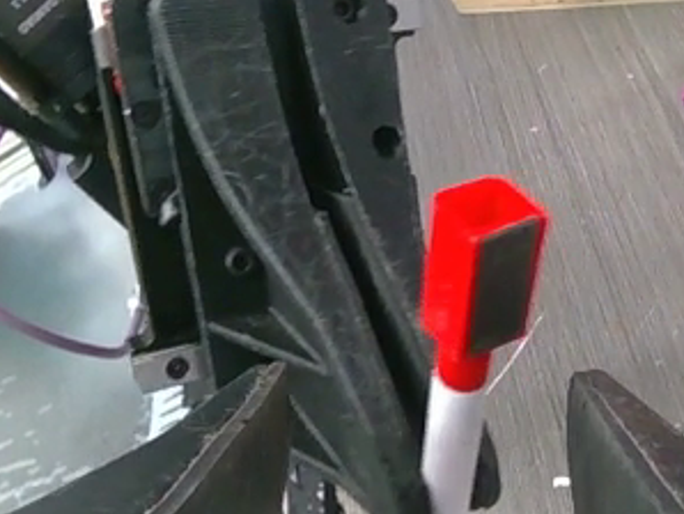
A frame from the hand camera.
Input: Which has the larger distance to the camera, point (1, 487) or point (600, 430)? Reply in plain English.
Output: Point (1, 487) is the farther one.
Input: What is the distance between the camera and point (301, 365)? Measure in cm. Reply in plain English.
Output: 18.8 cm, roughly.
Input: Does the camera see point (375, 363) at a greater distance than point (620, 274)?
Output: no
Input: Of point (501, 343) and point (187, 244), which is a longer way from the camera? Reply in plain English.
Output: Point (187, 244) is the more distant one.
